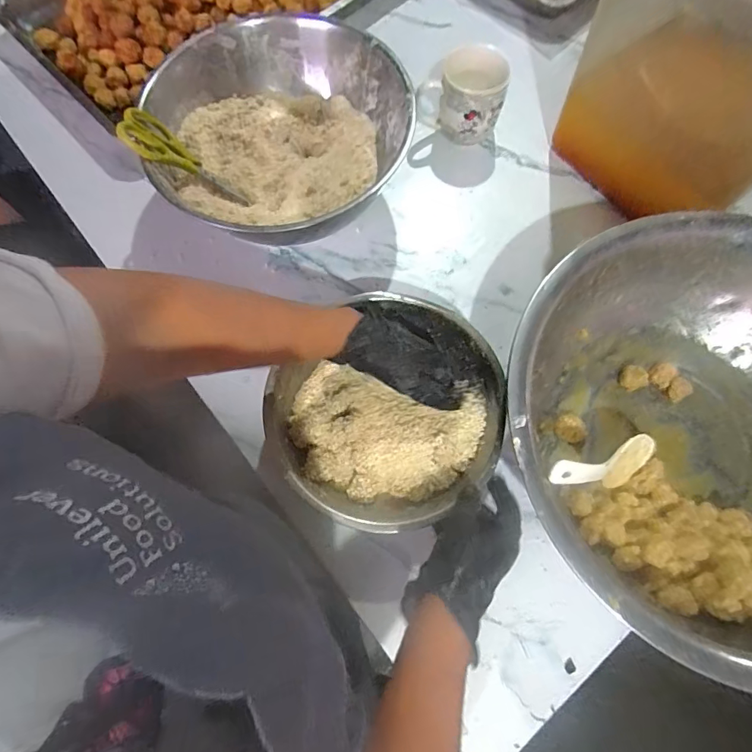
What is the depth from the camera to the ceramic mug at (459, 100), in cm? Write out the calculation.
Edge pixels: (465, 45), (465, 144)
Physical size across the view ≈ 13.5 cm
Size in the image = 144 - 45 = 99 px
Focal length ≈ 450 px
Depth = focal length · physical size / size in the image = 450 · 13.5 / 99 = 61.4 cm
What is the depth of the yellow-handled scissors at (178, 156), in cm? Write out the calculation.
Edge pixels: (128, 108), (245, 206)
Physical size across the view ≈ 17.9 cm
Size in the image = √((245 - 128)² + (206 - 108)²) = 153 px
Depth = focal length · physical size / size in the image = 450 · 17.9 / 153 = 52.6 cm
